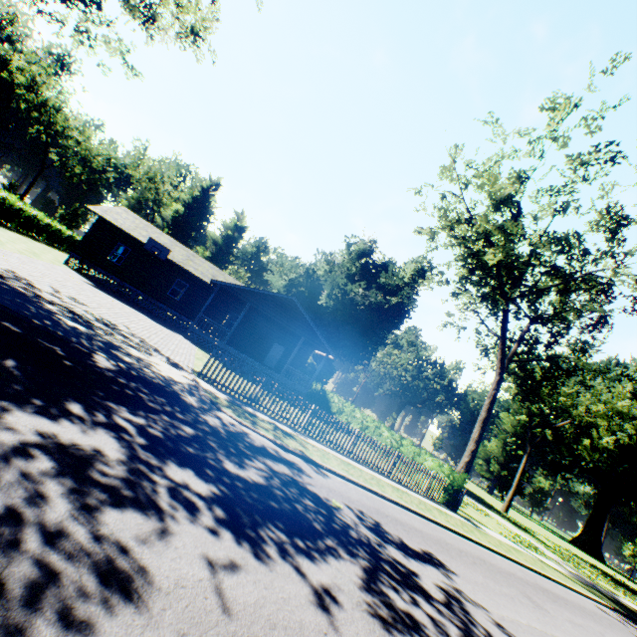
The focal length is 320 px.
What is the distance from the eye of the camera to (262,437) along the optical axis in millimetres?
9414

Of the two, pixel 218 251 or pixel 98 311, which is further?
pixel 218 251

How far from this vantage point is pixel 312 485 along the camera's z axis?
7957 millimetres

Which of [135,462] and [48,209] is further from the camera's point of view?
[48,209]

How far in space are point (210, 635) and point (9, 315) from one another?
8054mm

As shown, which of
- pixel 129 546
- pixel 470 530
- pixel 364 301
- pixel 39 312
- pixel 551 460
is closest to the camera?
pixel 129 546

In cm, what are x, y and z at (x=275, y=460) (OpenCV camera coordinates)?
(-110, 361, 810)

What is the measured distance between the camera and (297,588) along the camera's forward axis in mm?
3924

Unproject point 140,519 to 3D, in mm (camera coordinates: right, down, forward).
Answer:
(-1976, 2231, 3543)

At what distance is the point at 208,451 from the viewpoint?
6.29 metres

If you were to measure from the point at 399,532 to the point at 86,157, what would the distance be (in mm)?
73377

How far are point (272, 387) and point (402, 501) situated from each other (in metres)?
6.42

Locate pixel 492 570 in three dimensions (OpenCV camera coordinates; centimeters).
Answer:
(538, 782, 988)

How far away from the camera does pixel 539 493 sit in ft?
250

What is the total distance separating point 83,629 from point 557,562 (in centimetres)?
2927

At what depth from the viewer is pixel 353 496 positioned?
29.9ft

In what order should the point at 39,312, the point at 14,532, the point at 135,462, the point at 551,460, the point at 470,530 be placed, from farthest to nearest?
1. the point at 551,460
2. the point at 470,530
3. the point at 39,312
4. the point at 135,462
5. the point at 14,532

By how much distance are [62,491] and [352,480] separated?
29.0 feet

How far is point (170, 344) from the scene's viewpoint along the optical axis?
53.2ft

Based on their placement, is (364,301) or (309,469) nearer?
(309,469)

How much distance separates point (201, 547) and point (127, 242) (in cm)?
2700

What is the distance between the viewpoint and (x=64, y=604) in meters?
2.32

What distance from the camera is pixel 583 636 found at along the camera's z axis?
8.73 meters
